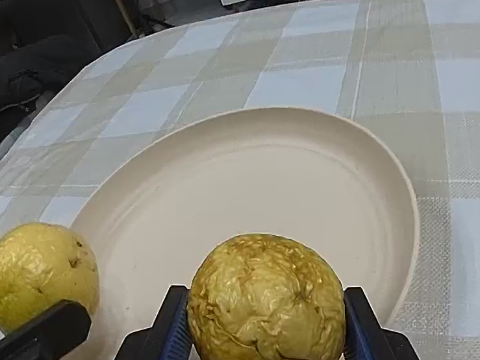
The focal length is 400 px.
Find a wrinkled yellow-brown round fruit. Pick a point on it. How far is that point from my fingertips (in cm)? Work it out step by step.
Where the fingertips would meet: pixel (268, 311), depth ~ 12.9 cm
Wrinkled yellow-brown round fruit: pixel (266, 302), depth ~ 9.9 cm
Ahead = object depth - fingertip depth = 9.9 - 12.9 = -3.0 cm
Right of the fingertips ~ -0.1 cm
Down from the fingertips ~ -1.1 cm
Distance = sqrt(ahead**2 + right**2 + down**2) = sqrt((-3.0)**2 + (-0.1)**2 + (-1.1)**2) = 3.2 cm
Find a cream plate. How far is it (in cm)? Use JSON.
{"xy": [306, 176], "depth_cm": 23.2}
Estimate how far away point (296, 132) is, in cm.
24.9
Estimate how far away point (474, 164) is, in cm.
21.0
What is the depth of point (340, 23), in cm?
38.7
